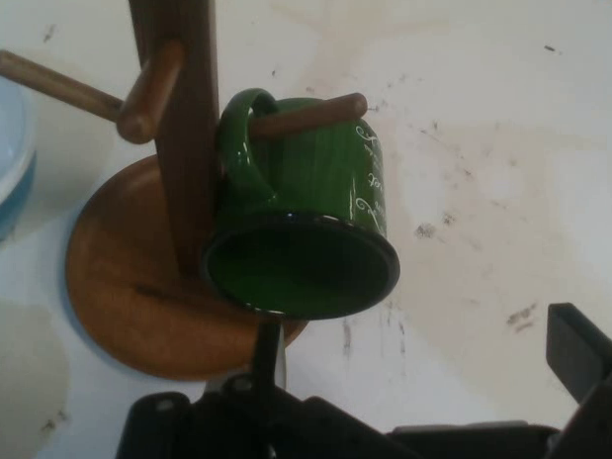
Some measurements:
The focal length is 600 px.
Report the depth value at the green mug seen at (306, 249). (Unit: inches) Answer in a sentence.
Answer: Seen from the camera, the green mug seen at (306, 249) lies at a depth of 12.2 in.
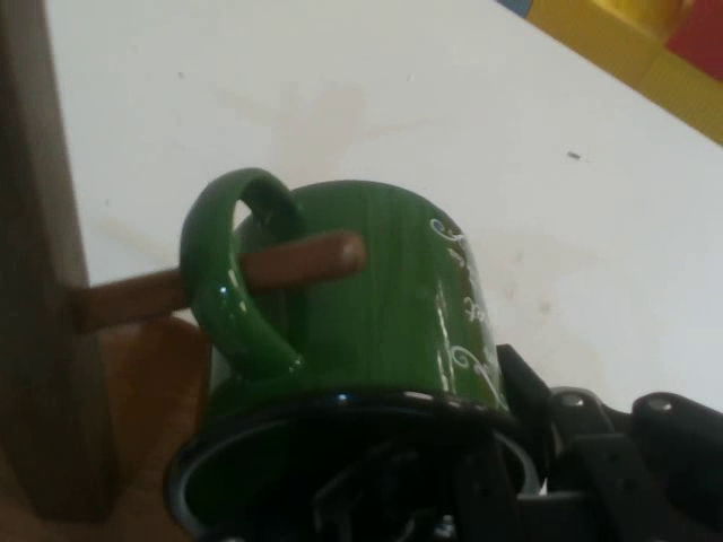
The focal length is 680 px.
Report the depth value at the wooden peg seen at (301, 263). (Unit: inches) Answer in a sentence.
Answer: Seen from the camera, the wooden peg seen at (301, 263) lies at a depth of 5.2 in.
